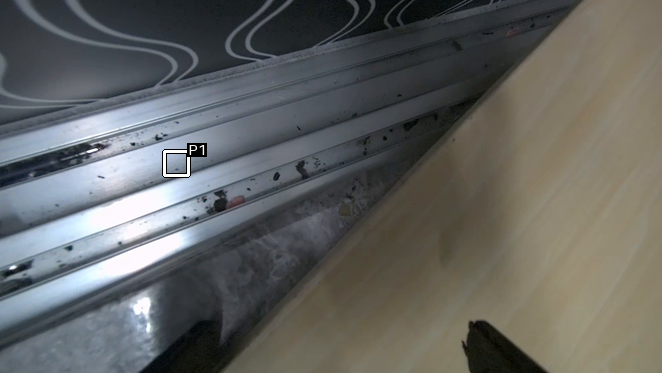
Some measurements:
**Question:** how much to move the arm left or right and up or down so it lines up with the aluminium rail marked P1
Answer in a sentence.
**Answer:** The move is 3.0 in to the left and 1.7 in up.

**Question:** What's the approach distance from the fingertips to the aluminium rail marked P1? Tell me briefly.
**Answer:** 2.0 in along the approach axis.

